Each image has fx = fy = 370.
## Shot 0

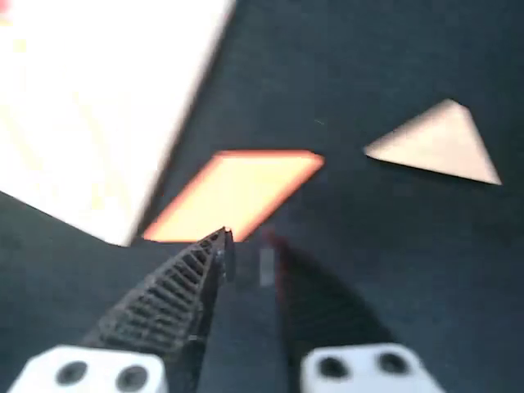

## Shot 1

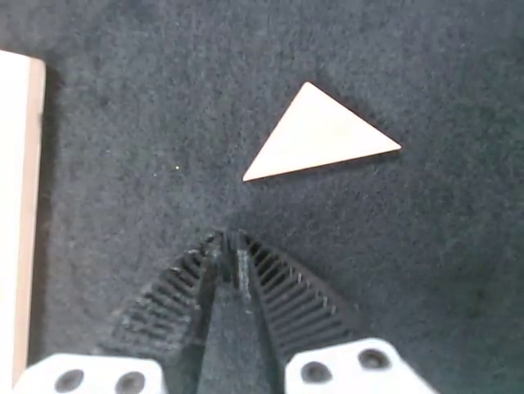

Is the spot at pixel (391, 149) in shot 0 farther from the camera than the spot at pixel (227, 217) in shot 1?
Yes.
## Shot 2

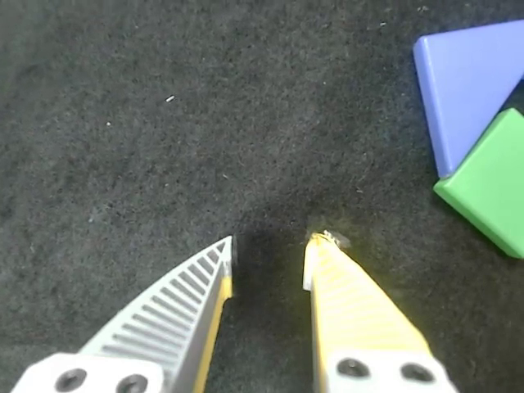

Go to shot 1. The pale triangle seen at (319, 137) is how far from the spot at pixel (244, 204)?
Around 3.3 cm.
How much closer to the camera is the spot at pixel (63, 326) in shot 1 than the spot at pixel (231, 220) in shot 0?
2.4 cm.
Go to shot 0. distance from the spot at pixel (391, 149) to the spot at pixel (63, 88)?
Around 12.5 cm.
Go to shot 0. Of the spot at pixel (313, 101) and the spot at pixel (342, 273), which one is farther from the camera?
The spot at pixel (342, 273).
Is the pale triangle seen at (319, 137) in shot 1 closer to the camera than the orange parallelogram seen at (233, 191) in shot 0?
Yes.
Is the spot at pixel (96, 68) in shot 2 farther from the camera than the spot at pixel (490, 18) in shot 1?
Yes.
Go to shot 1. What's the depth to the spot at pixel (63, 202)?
Around 12.4 cm.
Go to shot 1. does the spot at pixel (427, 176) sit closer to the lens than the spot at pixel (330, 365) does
No.
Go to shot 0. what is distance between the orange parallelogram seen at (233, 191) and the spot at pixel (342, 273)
Around 6.3 cm.
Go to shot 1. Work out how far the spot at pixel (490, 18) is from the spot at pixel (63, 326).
Around 17.3 cm.
